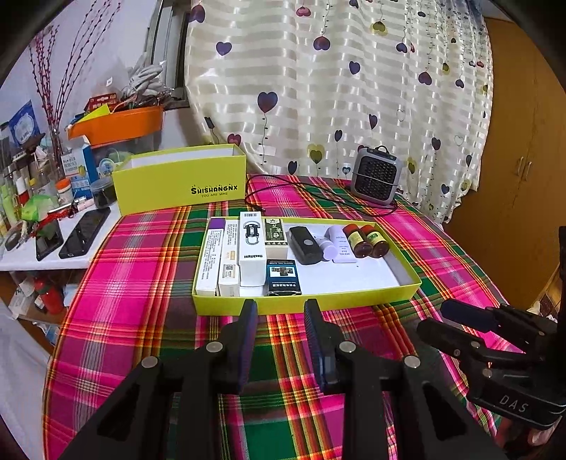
Question: Who is nearer to the camera, the spot at (280, 113) or the spot at (164, 378)?
Answer: the spot at (164, 378)

Question: Kindly provide the distance between the spot at (214, 110) and the spot at (106, 164).
Answer: about 35 centimeters

Question: The spot at (280, 113) is how far from the spot at (344, 368)?
Answer: about 64 centimeters

Question: What's the camera depth reading for the spot at (344, 368)?
Answer: about 7 centimeters

Question: Depth-wise, the spot at (106, 164) or the spot at (214, 110): which comes first?
Answer: the spot at (106, 164)

Question: Give me the depth of the spot at (381, 152).
Answer: about 46 centimeters

Question: How distant is the spot at (381, 152) from the spot at (164, 378)?
Answer: about 57 centimeters

Question: Tell me the distance from the viewpoint to the spot at (192, 109).
Answer: about 47 centimeters

